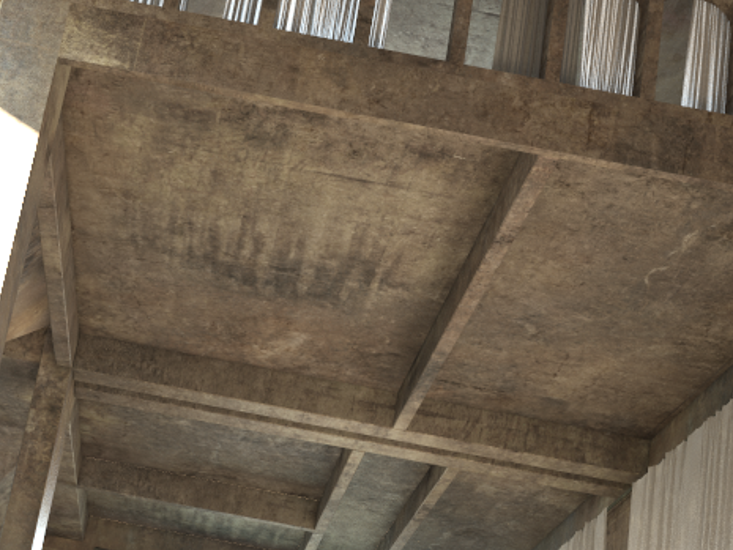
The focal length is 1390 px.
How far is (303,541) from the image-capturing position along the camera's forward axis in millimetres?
26055

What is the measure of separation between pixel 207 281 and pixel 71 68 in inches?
167

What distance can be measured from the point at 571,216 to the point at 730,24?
7.57ft

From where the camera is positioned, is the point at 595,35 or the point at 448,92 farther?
the point at 595,35

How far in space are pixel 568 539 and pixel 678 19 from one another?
335 inches

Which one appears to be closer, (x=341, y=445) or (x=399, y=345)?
(x=399, y=345)

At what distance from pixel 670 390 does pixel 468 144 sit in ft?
19.4

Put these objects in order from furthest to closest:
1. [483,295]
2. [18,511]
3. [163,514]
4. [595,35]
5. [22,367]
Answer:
[163,514]
[22,367]
[18,511]
[483,295]
[595,35]

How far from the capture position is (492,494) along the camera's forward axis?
74.7 ft

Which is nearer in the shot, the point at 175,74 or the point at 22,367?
the point at 175,74

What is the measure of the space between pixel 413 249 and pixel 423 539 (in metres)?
10.9

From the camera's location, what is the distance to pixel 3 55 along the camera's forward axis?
1242 cm

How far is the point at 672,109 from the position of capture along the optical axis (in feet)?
43.5

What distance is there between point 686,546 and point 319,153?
22.2 ft

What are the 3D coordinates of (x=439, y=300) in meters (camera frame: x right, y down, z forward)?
(0.86, 0.32, 16.94)

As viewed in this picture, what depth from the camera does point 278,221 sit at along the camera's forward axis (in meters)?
15.8

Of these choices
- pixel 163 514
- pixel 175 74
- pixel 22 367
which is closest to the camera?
pixel 175 74

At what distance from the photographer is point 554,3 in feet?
44.5

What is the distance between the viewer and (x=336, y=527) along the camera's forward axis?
2557 cm

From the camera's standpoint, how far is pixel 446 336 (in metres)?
16.5

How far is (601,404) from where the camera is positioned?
19.0 metres

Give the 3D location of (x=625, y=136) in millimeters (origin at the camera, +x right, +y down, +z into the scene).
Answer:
(2273, -1186, 13056)

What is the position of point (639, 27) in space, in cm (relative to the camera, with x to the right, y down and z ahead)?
(251, -225, 1390)
